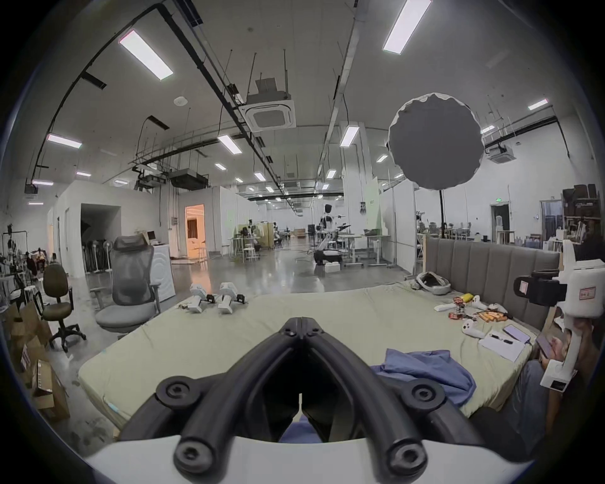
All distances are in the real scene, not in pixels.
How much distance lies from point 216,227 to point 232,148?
3.461m

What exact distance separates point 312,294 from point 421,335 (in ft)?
2.625

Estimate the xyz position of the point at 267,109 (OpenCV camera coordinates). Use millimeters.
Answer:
(-650, -2502, 2719)

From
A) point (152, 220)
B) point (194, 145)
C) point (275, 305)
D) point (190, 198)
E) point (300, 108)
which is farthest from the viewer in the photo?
point (190, 198)

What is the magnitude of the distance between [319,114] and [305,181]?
3195mm

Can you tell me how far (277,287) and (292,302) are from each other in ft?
6.325

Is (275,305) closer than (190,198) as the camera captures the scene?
Yes

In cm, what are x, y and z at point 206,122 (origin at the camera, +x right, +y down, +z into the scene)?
(-335.1, -420.0, 471.2)

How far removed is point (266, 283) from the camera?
329.7cm

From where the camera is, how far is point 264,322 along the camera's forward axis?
85.5cm

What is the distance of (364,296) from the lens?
3.693 ft

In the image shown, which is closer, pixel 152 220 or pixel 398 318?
pixel 398 318

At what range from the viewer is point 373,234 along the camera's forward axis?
158.37 inches

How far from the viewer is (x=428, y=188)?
1276 millimetres

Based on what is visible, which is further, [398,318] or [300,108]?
[300,108]

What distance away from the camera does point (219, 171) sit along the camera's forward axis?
23.797ft

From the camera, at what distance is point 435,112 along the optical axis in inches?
31.89

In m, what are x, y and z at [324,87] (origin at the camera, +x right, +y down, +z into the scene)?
(0.639, -4.643, 4.017)

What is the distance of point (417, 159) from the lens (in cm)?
115.1

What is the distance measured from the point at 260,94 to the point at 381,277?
4.144 metres

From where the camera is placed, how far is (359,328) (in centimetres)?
74.8

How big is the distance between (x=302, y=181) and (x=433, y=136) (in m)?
7.415

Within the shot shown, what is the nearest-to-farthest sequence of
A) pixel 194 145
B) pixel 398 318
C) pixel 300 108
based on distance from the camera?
pixel 398 318 < pixel 194 145 < pixel 300 108
